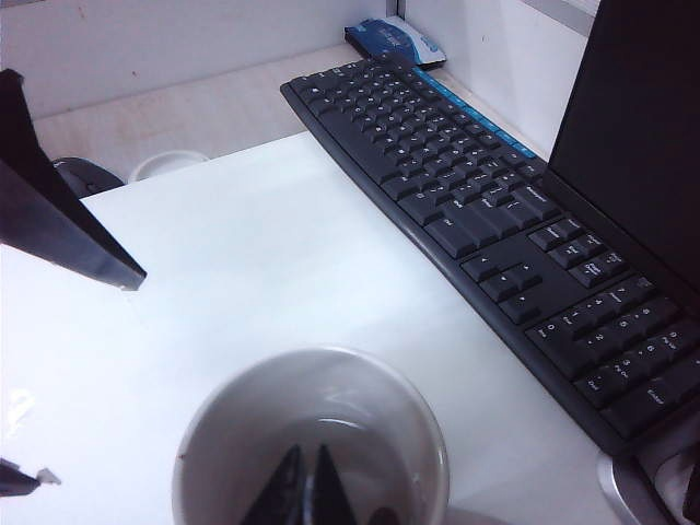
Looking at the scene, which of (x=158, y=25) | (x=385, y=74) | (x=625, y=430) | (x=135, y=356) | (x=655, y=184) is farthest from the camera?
(x=158, y=25)

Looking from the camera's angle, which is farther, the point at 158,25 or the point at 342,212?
the point at 158,25

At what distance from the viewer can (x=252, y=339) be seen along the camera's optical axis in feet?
1.08

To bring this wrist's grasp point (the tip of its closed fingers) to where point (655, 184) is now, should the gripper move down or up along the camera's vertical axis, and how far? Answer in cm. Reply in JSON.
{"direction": "up", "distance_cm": 7.2}

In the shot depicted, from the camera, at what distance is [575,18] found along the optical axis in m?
0.45

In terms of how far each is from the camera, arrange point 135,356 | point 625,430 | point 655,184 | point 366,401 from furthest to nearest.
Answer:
point 135,356
point 625,430
point 655,184
point 366,401

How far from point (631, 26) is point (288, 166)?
300 millimetres

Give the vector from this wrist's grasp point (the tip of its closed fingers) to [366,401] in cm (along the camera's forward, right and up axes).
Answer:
(8.9, 1.3, -1.5)

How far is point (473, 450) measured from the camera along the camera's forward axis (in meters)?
0.28

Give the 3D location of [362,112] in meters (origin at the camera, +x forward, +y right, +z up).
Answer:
(0.469, 0.006, 0.140)

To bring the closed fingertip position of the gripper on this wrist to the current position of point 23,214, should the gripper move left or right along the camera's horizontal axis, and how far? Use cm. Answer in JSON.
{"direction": "left", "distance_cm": 11.3}

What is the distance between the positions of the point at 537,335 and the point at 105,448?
0.26 meters

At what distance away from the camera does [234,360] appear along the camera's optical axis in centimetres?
32.0

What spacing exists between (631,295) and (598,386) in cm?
7.4

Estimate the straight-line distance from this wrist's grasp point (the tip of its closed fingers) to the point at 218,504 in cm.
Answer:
9.2

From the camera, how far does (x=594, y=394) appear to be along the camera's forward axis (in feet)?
0.89

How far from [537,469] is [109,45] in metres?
0.61

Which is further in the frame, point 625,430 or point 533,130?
point 533,130

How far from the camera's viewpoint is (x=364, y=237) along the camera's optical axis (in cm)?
39.1

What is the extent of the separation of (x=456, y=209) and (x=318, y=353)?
22.3 centimetres

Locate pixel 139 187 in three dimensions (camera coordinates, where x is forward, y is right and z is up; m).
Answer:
(0.436, -0.189, 0.064)

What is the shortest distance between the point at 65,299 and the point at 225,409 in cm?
24.2

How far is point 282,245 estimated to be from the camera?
387 mm

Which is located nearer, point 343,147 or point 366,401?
point 366,401

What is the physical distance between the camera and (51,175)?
184 millimetres

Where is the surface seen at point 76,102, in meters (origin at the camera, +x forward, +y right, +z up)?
(0.605, -0.339, 0.192)

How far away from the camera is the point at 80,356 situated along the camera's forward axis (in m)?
0.32
